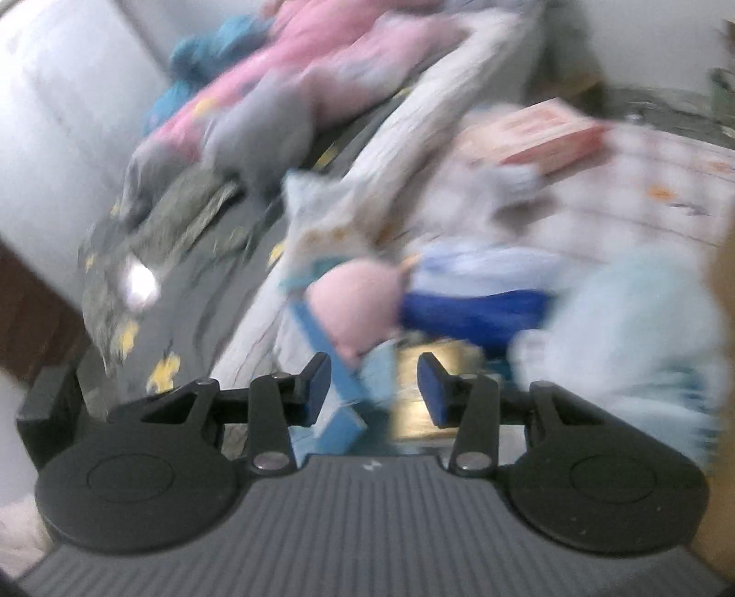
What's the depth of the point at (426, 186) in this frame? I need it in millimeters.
420
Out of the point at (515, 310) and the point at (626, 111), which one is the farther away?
point at (626, 111)
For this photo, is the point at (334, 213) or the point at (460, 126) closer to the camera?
point at (334, 213)
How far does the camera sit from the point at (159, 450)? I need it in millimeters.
52
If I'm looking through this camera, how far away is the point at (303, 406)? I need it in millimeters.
91
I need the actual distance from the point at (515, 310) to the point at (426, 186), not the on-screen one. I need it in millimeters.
230
